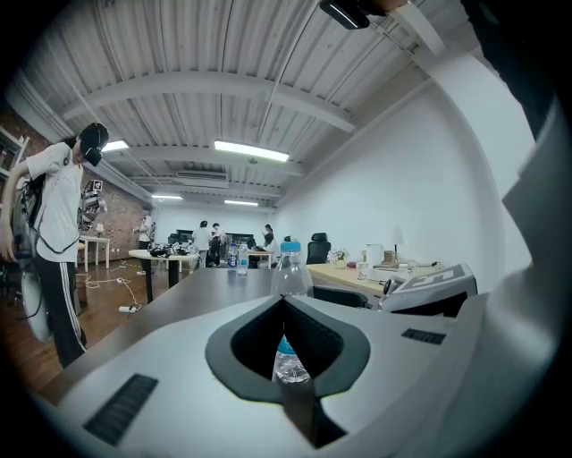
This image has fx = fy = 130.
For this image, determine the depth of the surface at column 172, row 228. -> 167.4 in
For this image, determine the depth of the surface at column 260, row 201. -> 209.4 in
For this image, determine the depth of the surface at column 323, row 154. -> 103.0 in
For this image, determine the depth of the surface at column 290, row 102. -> 55.0 in
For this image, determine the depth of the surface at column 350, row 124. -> 65.9 in
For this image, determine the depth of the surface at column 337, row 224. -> 95.8 in
